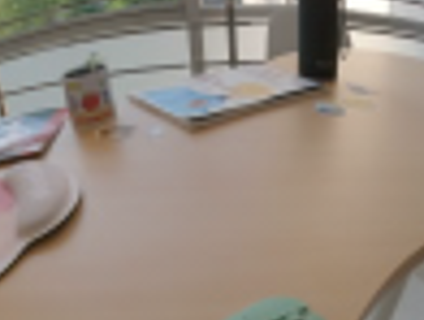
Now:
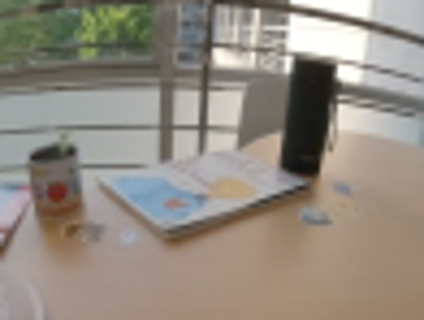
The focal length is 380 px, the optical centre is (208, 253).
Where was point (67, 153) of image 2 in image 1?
[96, 68]
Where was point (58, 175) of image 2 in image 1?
[90, 86]
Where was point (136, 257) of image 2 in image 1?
[162, 143]
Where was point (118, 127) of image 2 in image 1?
[151, 69]
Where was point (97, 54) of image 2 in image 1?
[122, 5]
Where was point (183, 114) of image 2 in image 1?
[213, 50]
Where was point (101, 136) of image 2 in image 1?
[134, 78]
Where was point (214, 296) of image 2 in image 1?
[231, 164]
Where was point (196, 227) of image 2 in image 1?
[217, 118]
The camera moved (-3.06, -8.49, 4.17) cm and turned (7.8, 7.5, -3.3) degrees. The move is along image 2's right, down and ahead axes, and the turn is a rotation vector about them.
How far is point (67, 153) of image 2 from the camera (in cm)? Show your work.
Match in image 1: (96, 68)
Lens distortion: too large to triangulate
Depth by eye: about 46.2 cm
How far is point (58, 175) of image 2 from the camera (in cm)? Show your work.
Match in image 1: (90, 86)
Lens distortion: too large to triangulate
Depth by eye: about 45.3 cm
